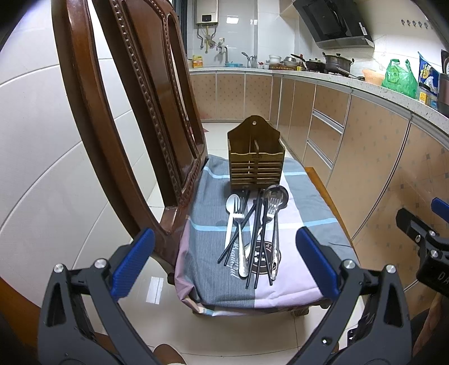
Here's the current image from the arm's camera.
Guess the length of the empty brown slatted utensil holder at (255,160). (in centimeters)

20.3

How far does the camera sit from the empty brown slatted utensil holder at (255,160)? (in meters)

0.418

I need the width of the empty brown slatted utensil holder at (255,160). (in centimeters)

13.9

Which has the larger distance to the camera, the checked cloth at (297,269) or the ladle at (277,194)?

ladle

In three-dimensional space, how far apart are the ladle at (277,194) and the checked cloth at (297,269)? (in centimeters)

19.8

